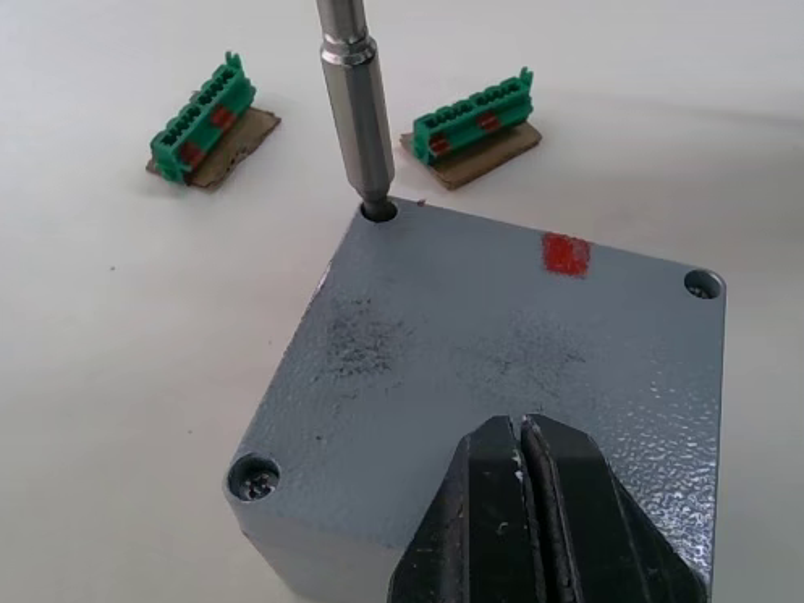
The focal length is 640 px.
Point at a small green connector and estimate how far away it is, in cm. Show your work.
Pixel: (458, 125)
Endpoints: (413, 147), (530, 91)
Span in pixels = sqrt((530 - 413)^2 + (147 - 91)^2) = 130 px
True span ≈ 4.4 cm
Depth = focal length * true span / span in pixels = 640 * 4.4 / 130 = 21.7 cm
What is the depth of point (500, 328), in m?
0.113
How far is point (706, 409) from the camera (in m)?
0.108
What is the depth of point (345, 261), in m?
0.118
